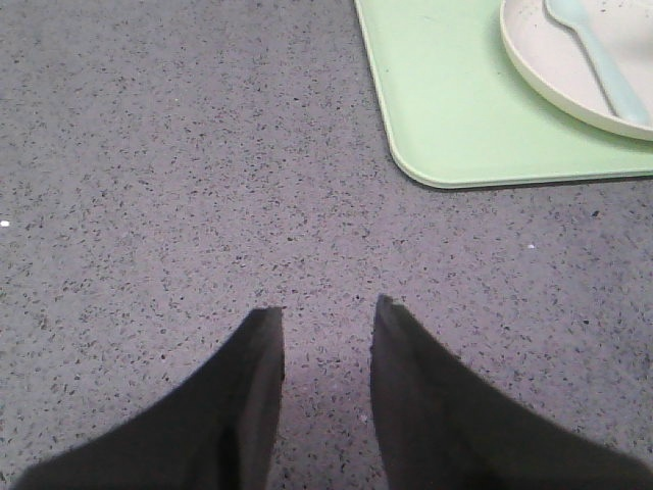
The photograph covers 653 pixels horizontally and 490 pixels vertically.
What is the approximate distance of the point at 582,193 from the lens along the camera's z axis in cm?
32.5

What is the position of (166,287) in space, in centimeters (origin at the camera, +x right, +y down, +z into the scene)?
(-8.8, 3.6, 27.4)

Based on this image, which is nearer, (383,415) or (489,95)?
(383,415)

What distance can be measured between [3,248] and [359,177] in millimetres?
211

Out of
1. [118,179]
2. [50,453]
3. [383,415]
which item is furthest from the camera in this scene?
[118,179]

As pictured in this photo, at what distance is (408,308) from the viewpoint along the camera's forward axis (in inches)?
10.82

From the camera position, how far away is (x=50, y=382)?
244 mm

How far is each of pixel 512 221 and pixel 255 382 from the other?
0.260 m

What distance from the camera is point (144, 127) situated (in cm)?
33.7

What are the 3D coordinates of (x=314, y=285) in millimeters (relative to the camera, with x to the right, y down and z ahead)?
(-7, 35, 279)

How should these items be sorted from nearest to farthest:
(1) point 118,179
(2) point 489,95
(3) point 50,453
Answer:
(3) point 50,453, (1) point 118,179, (2) point 489,95

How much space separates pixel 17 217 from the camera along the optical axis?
0.293 m

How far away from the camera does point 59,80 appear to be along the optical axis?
0.357 metres

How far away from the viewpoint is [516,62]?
1.181 feet

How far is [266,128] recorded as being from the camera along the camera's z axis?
342 millimetres

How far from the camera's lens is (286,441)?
0.771ft

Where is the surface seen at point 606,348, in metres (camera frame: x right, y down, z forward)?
(0.148, 0.067, 0.268)

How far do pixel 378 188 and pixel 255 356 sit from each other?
237mm

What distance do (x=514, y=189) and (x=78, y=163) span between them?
0.278 metres

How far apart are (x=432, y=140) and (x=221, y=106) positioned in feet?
0.485

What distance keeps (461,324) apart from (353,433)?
0.082 m

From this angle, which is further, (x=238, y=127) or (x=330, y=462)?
(x=238, y=127)

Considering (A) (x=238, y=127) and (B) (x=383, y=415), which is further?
(A) (x=238, y=127)
